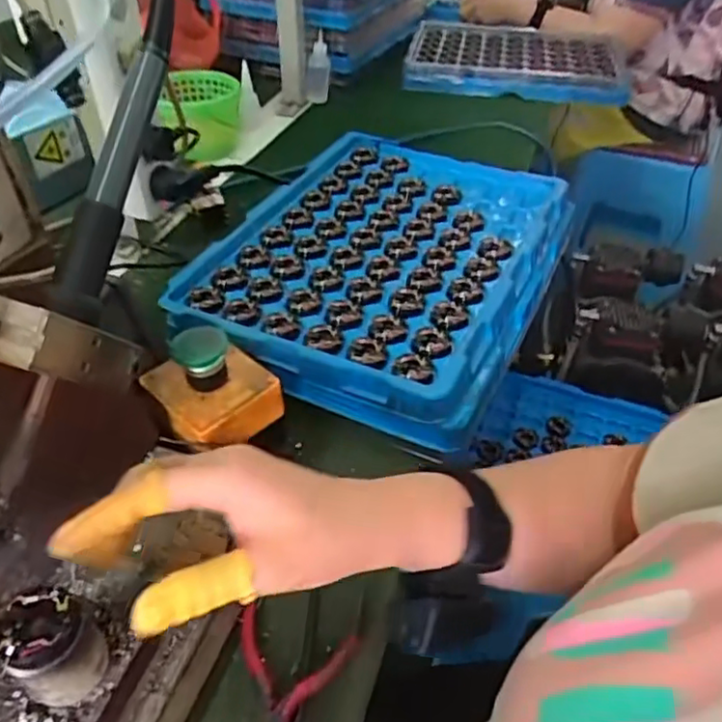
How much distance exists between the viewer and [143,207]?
0.642 m

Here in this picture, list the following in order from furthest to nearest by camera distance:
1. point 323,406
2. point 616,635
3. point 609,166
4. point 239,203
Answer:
point 609,166, point 239,203, point 323,406, point 616,635

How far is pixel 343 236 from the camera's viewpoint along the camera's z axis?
0.610 m

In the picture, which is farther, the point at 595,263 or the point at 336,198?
the point at 595,263

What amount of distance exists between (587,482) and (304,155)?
0.709 metres

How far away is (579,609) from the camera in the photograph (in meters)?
0.300

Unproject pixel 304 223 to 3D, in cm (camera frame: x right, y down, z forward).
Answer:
(-5.7, -13.9, 62.7)

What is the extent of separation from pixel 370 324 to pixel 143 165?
29.8cm

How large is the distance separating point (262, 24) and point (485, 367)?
32.53 inches

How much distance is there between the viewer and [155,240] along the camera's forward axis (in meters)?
0.692

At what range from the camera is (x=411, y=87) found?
104.7cm

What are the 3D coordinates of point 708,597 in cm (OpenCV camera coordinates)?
(13.4, 9.1, 24.2)

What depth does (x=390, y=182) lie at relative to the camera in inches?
27.17

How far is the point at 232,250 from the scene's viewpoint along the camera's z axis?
23.07 inches

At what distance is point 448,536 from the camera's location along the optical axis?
13.03 inches

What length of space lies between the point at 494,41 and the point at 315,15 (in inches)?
15.43

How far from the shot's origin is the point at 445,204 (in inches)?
25.75

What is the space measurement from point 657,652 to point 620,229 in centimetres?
162.3

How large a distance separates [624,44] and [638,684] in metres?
1.275

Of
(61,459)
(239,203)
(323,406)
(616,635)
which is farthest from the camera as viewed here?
(239,203)

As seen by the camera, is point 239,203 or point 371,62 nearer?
point 239,203

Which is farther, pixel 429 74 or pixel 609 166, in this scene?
pixel 609 166

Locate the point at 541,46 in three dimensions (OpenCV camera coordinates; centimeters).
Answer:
(34.1, -59.2, 116.7)
